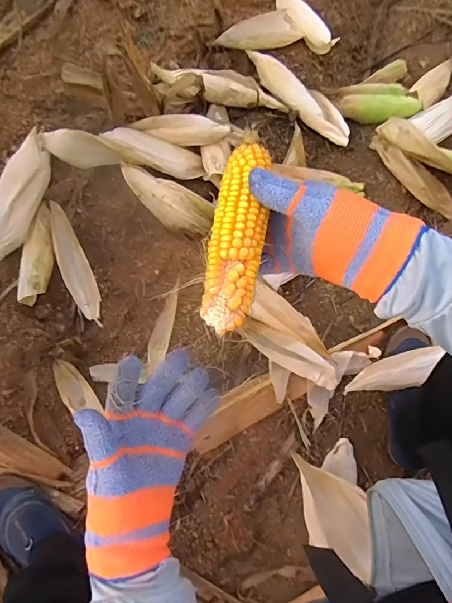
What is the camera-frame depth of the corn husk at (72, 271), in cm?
76.7
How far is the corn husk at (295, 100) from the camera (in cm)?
89.7
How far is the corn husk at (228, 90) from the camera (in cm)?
89.1
